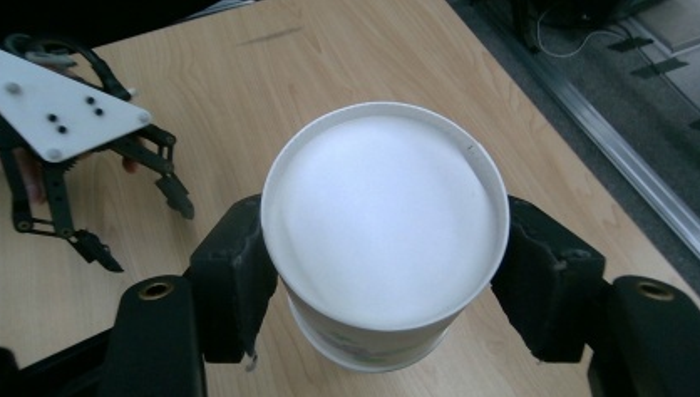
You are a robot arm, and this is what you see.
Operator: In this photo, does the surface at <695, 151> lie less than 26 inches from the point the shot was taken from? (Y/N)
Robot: N
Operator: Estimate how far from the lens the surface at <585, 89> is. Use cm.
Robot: approximately 127.7 centimetres
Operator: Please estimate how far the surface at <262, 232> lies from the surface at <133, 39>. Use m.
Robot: approximately 0.513 metres
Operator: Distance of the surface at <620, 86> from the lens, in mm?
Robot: approximately 1285 millimetres
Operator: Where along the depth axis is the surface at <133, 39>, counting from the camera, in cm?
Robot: approximately 46.6 centimetres
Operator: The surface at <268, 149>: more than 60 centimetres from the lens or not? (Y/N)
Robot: N
